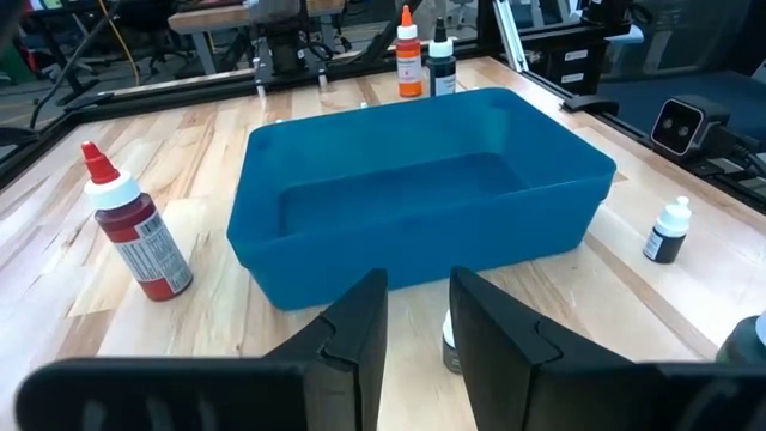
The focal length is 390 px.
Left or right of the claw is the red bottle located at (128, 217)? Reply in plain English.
It's left for the red bottle located at (128, 217).
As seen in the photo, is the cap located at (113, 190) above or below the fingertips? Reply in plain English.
In the photo, the cap located at (113, 190) is above the fingertips.
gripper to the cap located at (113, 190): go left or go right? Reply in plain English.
Left, no doubt.
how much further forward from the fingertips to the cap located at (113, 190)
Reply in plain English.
Roughly 5.3 inches ahead of the tips.
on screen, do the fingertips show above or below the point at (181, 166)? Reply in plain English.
In the picture, the fingertips are below the point at (181, 166).
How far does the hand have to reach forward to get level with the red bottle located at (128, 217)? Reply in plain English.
5.4 inches ahead.
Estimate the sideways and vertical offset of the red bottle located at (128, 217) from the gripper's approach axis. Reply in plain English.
The gripper should go 7.0 inches left and 1.1 inches down.
